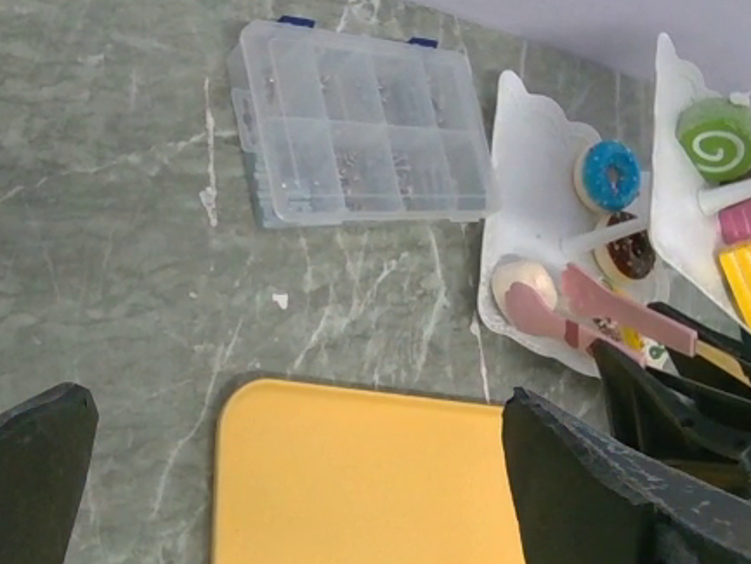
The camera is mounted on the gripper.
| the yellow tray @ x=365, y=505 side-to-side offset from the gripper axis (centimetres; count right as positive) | 3.2 |
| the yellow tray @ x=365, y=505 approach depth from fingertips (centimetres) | 13.3 |
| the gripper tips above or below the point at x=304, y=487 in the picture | above |
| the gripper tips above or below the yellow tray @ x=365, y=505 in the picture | above |
